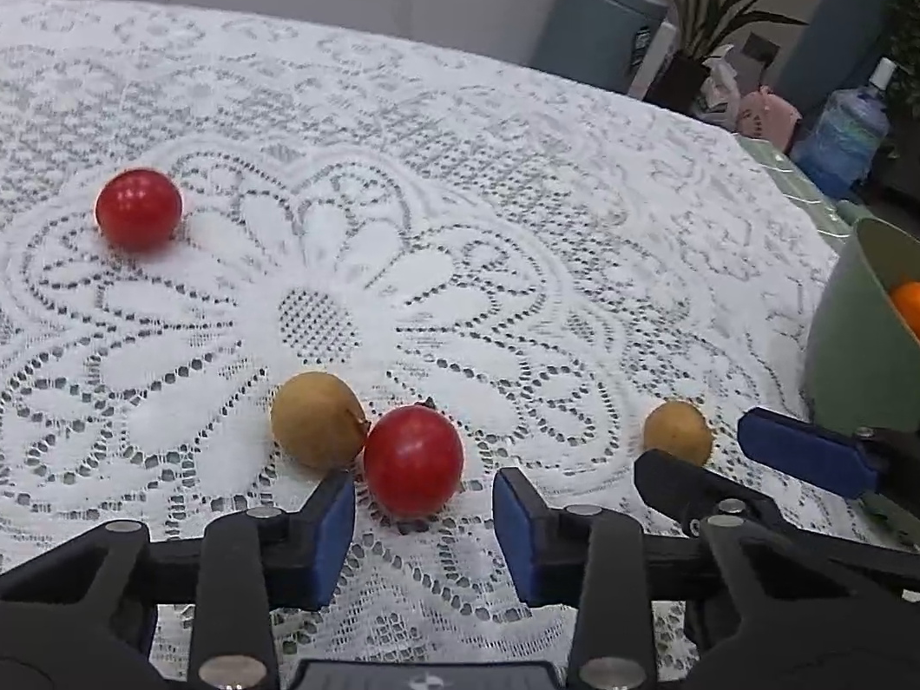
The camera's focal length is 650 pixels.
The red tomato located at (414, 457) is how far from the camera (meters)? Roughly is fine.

About 0.17 meters from the camera.

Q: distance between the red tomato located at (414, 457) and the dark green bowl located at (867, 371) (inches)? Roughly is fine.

Around 8 inches, point to point.

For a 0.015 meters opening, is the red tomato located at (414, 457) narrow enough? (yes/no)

no

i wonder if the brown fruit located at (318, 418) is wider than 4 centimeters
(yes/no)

no

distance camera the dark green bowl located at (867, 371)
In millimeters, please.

Its depth is about 228 millimeters.

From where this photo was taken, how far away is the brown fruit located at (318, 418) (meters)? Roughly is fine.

0.17 meters or so.

